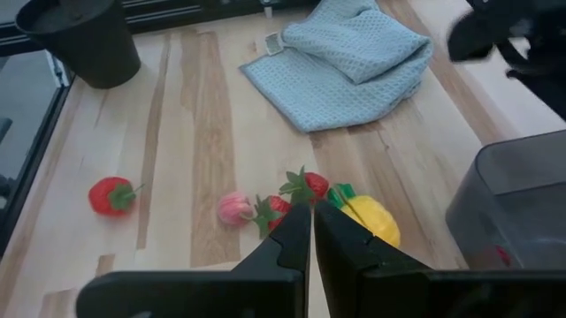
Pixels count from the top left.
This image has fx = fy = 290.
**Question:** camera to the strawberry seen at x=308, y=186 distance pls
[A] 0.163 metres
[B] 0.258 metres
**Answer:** B

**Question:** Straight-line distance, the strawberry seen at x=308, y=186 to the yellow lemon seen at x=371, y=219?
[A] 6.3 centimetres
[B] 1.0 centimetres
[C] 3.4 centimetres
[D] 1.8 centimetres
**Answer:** A

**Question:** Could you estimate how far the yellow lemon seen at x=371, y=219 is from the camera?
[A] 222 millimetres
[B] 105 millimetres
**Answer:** A

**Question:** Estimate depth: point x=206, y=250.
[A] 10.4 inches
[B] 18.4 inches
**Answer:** A

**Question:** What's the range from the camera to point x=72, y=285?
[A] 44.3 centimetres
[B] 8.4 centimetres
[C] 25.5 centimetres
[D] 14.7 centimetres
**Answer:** C

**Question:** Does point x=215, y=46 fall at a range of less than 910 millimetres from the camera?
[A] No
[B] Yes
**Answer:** B

